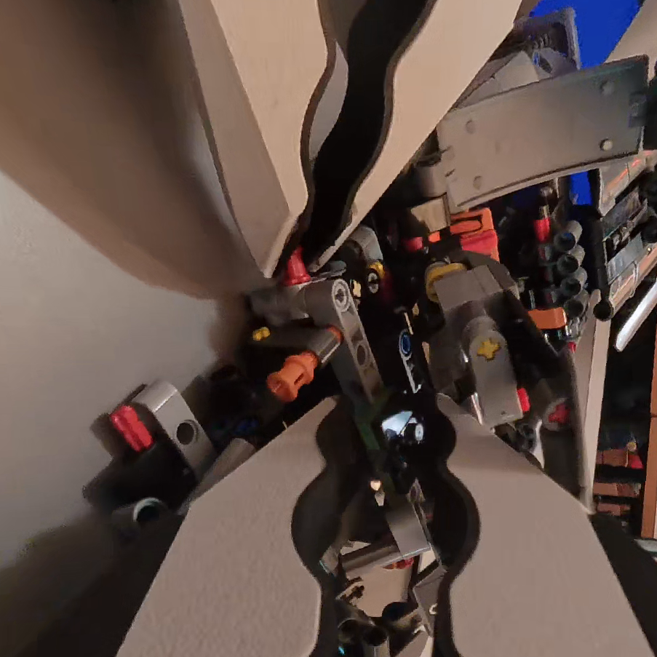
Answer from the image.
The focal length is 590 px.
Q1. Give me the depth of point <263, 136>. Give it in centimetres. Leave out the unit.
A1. 11.1

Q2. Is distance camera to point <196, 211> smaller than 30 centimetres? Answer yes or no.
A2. yes

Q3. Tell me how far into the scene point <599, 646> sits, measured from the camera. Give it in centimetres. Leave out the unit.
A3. 6.3

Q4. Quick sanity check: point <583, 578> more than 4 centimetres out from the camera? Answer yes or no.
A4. yes

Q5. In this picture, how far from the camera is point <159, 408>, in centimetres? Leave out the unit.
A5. 12.2

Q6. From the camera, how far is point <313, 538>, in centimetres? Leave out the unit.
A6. 9.2

